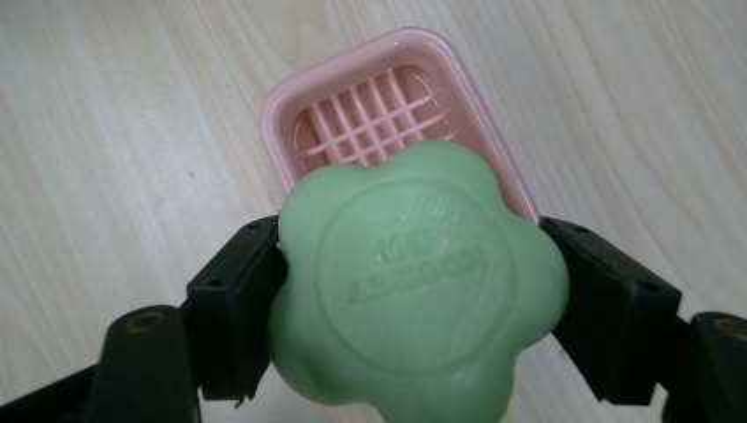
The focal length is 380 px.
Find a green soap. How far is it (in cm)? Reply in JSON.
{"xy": [423, 291], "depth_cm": 6.8}
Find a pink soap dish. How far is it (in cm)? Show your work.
Position in the image: (388, 97)
Opposite edges: (266, 97), (495, 127)
Size in pixels = sqrt((495 - 266)^2 + (127 - 97)^2) = 231 px
Real size: about 8.6 cm
Depth = focal length * real size / size in pixels = 380 * 8.6 / 231 = 14.1 cm
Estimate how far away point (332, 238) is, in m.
0.071
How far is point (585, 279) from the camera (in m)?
0.076
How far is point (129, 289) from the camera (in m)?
0.173
